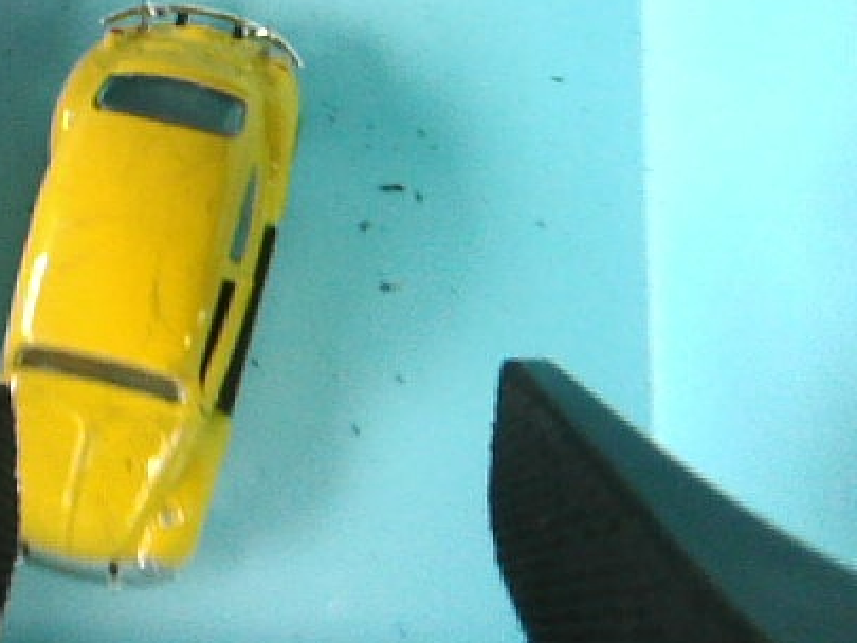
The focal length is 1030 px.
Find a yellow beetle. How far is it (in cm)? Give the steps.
Location: (176, 123)
Endpoints: (78, 568), (203, 8)
Span in pixels = √((203 - 78)² + (568 - 8)²) = 574 px
Physical span ≈ 11.3 cm
Distance from the camera = focal length × physical span / span in pixels = 1030 × 11.3 / 574 = 20.3 cm
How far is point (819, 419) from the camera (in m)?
0.204
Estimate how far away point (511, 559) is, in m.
0.108
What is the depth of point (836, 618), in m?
0.066
